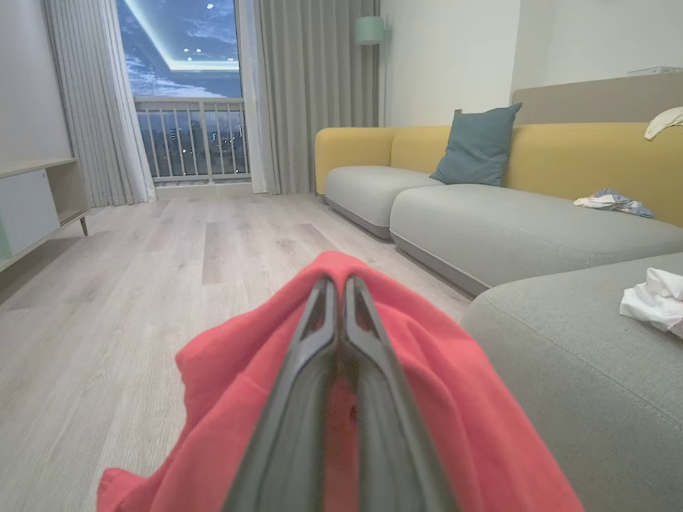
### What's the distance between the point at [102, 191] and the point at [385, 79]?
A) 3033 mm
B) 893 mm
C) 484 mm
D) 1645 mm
A

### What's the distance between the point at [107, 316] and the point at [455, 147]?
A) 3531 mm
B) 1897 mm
B

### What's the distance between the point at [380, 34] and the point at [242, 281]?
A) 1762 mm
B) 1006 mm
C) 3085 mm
C

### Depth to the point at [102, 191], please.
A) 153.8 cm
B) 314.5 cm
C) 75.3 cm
B

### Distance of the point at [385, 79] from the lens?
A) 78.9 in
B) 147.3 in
B

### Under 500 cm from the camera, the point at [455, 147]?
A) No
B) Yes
B

